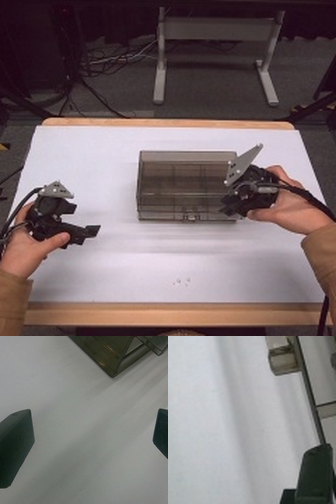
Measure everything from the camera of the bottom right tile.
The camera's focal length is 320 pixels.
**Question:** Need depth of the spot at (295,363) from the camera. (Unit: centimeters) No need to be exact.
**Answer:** 13

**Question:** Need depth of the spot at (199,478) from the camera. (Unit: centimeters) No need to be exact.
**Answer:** 22

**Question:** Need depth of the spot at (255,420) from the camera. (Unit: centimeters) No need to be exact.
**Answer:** 22

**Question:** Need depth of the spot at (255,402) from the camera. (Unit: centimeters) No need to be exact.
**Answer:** 23

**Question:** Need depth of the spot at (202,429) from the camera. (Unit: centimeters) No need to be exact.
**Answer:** 23

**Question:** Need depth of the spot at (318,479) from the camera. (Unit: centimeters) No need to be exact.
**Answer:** 8

